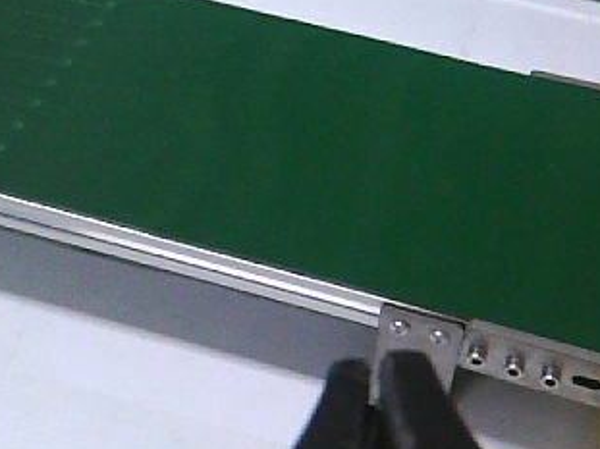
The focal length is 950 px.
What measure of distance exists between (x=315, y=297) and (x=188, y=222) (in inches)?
2.36

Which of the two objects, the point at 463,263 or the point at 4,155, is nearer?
the point at 463,263

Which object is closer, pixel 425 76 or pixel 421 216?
pixel 421 216

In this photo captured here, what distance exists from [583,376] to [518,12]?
30.9 cm

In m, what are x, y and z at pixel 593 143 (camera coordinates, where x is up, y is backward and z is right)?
(0.036, -0.418, 0.132)

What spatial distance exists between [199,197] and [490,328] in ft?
0.425

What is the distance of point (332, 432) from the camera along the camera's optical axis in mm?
93

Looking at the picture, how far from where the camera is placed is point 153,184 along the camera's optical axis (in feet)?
1.308

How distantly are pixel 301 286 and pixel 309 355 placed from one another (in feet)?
0.216

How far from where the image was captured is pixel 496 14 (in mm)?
588

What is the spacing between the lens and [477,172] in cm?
40.5

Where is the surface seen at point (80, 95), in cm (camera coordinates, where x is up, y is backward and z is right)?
(5.8, -43.2, -9.8)

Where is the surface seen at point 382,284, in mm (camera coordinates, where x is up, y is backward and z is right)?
(-23, -368, 32)

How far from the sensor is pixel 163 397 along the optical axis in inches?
16.31

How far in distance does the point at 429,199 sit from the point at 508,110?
2.70 inches

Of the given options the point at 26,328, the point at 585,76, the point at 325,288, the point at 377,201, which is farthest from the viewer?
the point at 585,76

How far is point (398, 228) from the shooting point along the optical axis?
385 mm

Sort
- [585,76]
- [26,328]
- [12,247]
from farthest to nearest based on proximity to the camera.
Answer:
[585,76] → [12,247] → [26,328]

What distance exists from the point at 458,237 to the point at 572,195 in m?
0.057

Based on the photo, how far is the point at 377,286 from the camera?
0.367 m

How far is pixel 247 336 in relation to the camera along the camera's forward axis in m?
0.435

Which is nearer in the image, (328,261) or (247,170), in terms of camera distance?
(328,261)

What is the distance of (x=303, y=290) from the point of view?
374 mm
